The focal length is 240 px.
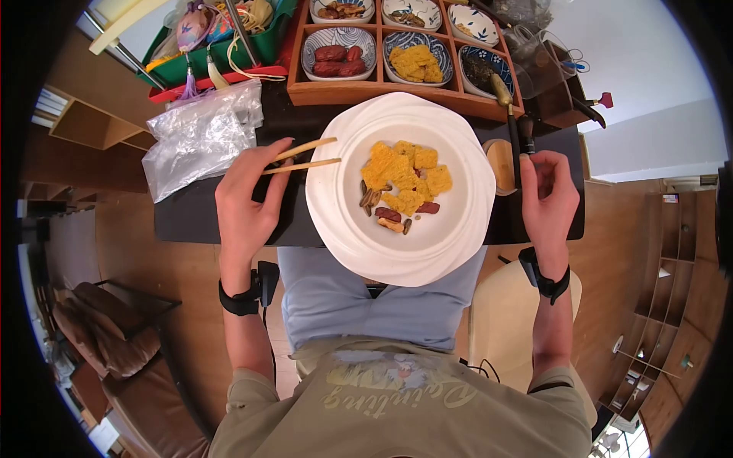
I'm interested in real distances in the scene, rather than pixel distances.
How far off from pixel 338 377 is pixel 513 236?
14.51 inches

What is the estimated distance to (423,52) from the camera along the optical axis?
0.261 meters

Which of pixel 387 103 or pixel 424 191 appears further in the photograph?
pixel 424 191

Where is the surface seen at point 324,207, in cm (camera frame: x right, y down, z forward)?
(-5.5, -1.6, 24.1)

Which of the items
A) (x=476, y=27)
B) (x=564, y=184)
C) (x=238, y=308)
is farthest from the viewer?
(x=476, y=27)

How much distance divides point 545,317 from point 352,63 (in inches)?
18.59

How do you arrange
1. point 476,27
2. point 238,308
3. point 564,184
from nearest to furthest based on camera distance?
point 564,184, point 238,308, point 476,27

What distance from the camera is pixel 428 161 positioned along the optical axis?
0.900 ft

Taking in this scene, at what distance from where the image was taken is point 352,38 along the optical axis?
0.247m

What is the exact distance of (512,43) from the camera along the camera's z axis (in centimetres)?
29.4

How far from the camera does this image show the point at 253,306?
26.4 centimetres

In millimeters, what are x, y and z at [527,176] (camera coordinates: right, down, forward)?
(178, -54, 235)

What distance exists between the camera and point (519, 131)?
31.9 cm

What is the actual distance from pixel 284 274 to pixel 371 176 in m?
0.350

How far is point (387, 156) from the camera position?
0.261m

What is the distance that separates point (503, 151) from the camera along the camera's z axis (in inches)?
11.64

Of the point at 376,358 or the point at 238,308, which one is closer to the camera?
the point at 238,308

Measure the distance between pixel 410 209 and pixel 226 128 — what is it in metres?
0.252

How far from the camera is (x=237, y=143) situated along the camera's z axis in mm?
248

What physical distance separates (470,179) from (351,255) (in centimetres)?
16.5

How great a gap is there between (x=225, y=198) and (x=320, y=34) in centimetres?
23.7

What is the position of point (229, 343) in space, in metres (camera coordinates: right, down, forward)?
(-0.224, 0.184, 0.271)

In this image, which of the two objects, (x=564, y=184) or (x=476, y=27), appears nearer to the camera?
(x=564, y=184)
